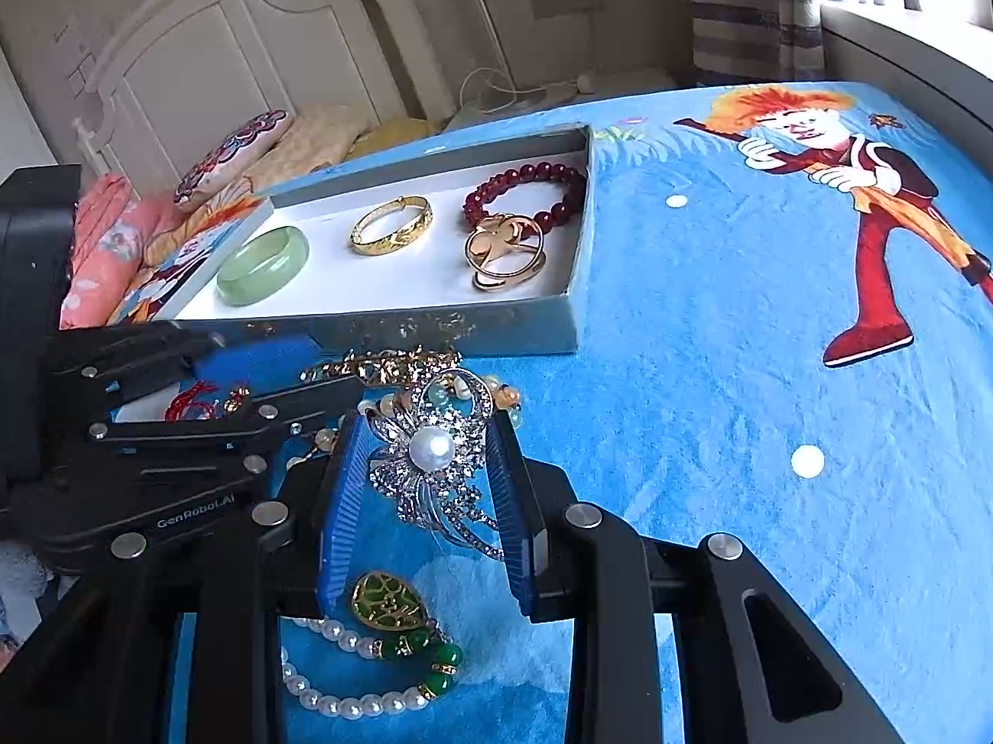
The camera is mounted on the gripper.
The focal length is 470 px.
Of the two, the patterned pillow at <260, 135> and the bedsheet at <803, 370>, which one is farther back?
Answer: The patterned pillow.
